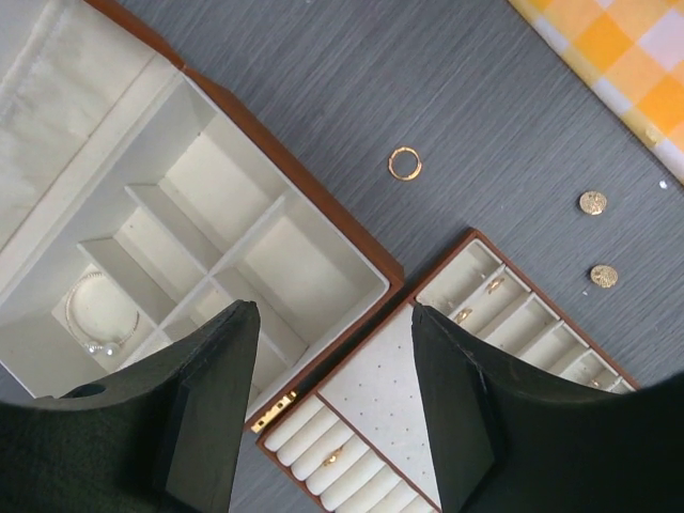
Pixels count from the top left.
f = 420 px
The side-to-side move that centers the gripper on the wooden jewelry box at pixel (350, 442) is 0.3 inches right.
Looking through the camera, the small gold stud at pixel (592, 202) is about 10.2 inches away.
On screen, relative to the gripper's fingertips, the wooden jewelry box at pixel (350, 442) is lower.
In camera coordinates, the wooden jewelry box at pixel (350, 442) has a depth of 11.3 inches.
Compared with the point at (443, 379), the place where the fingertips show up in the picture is higher.
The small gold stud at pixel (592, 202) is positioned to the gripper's right.
